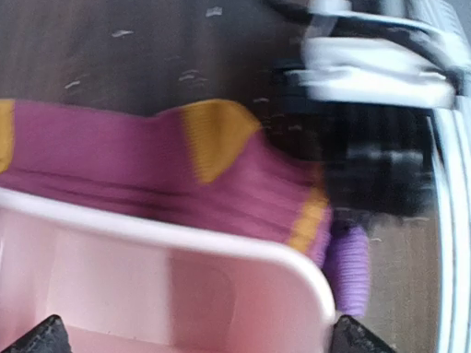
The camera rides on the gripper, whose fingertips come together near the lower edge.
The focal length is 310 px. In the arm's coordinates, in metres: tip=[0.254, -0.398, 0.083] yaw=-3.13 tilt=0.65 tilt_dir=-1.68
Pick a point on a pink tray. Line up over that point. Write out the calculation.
Pink tray: pixel (165, 306)
Where the gripper would land: (186, 302)
Error right in the picture ~ -0.012 m
Error up in the picture ~ -0.003 m
Picture right, in the arm's axes = (cos(yaw), sin(yaw)) = (cos(-3.13), sin(-3.13)) = (-1.000, -0.012)
Picture up, in the arm's axes = (-sin(yaw), cos(yaw)) = (0.012, -1.000)
Move = error right * picture right + error up * picture up = -0.012 * (-1.000, -0.012) + (-0.003) * (0.012, -1.000) = (0.012, 0.003) m
Target = tip + move = (0.254, -0.398) + (0.012, 0.003) = (0.266, -0.395) m
Length of the move = sqrt(0.012**2 + 0.003**2) = 0.012 m
Lined up already (within 0.02 m)? 0.012 < 0.02, so yes
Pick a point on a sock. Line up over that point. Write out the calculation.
Sock: pixel (196, 164)
Where the gripper would land: (186, 302)
Error right in the picture ~ 0.005 m
Error up in the picture ~ 0.076 m
Picture right, in the arm's axes = (cos(yaw), sin(yaw)) = (cos(-3.13), sin(-3.13)) = (-1.000, -0.012)
Picture up, in the arm's axes = (-sin(yaw), cos(yaw)) = (0.012, -1.000)
Move = error right * picture right + error up * picture up = 0.005 * (-1.000, -0.012) + 0.076 * (0.012, -1.000) = (-0.004, -0.076) m
Target = tip + move = (0.254, -0.398) + (-0.004, -0.076) = (0.250, -0.474) m
Length of the move = sqrt((-0.004)**2 + (-0.076)**2) = 0.076 m
Lined up already (within 0.02 m)? 0.076 >= 0.02, so no
